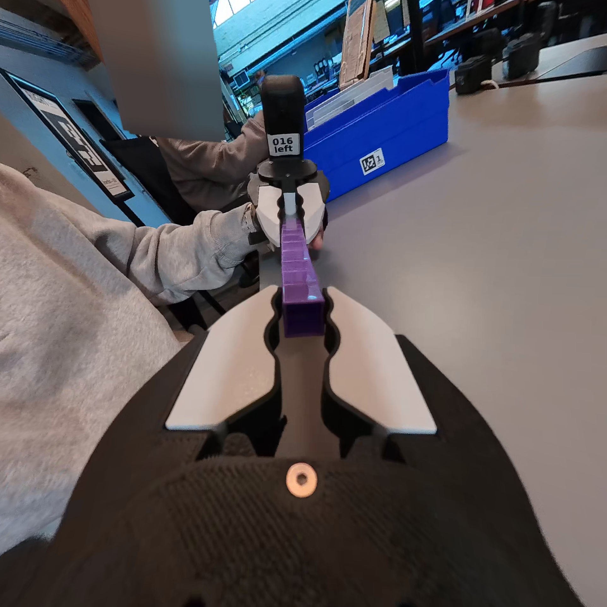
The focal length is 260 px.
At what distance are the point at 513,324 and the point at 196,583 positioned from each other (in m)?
0.213

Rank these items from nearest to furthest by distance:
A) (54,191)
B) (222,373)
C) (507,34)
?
1. (222,373)
2. (507,34)
3. (54,191)

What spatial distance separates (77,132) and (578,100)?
3.775 feet

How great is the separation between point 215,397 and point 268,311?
0.144ft

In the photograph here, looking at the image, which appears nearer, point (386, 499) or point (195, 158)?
point (386, 499)

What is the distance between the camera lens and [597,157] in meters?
0.255

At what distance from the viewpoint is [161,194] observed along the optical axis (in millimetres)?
1035

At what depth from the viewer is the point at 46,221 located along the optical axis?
0.335 meters

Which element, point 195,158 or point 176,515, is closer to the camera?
point 176,515

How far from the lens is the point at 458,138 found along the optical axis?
0.441m

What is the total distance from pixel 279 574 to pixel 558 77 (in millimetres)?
739

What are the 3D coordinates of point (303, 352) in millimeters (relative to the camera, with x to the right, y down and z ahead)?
(0, 47, 246)

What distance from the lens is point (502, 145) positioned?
14.04 inches

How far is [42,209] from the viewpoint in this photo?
1.104 ft

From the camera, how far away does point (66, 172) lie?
3.226 meters

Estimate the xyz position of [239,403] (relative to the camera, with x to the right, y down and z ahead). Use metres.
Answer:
(-0.017, 0.027, 0.069)

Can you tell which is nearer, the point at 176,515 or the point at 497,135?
the point at 176,515

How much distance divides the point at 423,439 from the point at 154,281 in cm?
48.5

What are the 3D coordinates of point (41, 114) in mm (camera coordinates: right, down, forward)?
(-630, -456, 615)

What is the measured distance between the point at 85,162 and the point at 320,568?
0.971m

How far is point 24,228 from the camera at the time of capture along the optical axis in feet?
1.049

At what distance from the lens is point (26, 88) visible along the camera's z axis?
611 millimetres

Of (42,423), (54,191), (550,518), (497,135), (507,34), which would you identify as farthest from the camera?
(54,191)
